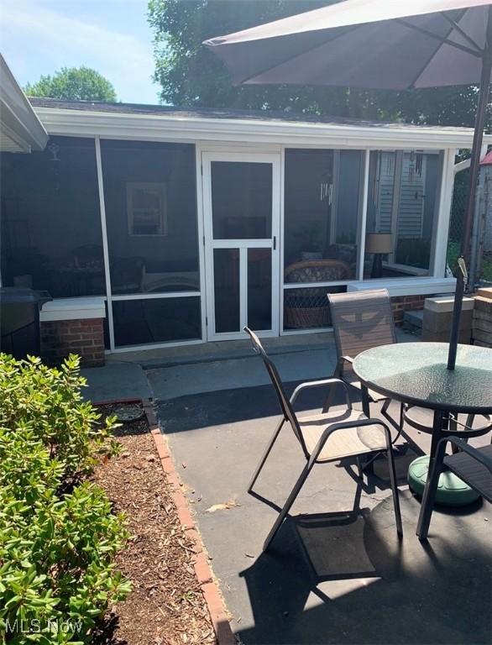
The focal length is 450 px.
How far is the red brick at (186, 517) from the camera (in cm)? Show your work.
Edges: (181, 508), (190, 528)
Physical size ≈ 12.0 cm
Apparent size = √((190 − 181)² + (528 − 508)²) = 22 px
Depth = focal length × physical size ÷ apparent size = 450 × 12.0 ÷ 22 = 245.5 cm
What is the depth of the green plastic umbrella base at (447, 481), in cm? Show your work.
Edges: (412, 461), (472, 504)
Physical size ≈ 39.9 cm
Apparent size = √((472 − 412)² + (504 − 461)²) = 74 px
Depth = focal length × physical size ÷ apparent size = 450 × 39.9 ÷ 74 = 242.6 cm
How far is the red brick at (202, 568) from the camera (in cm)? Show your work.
Edges: (198, 553), (206, 582)
Physical size ≈ 13.4 cm
Apparent size = √((206 − 198)² + (582 − 553)²) = 30 px
Depth = focal length × physical size ÷ apparent size = 450 × 13.4 ÷ 30 = 201.0 cm
